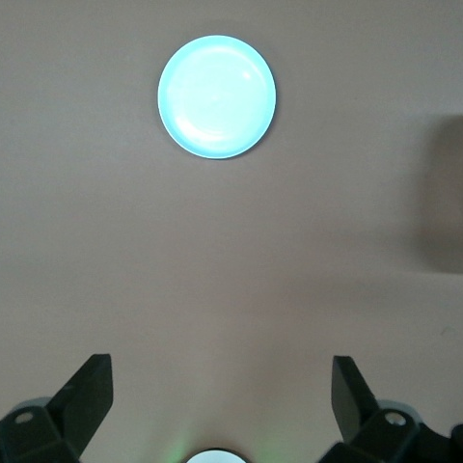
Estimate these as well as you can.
Edge to edge, the light blue plate @ <217, 91> spans 18.3 centimeters.
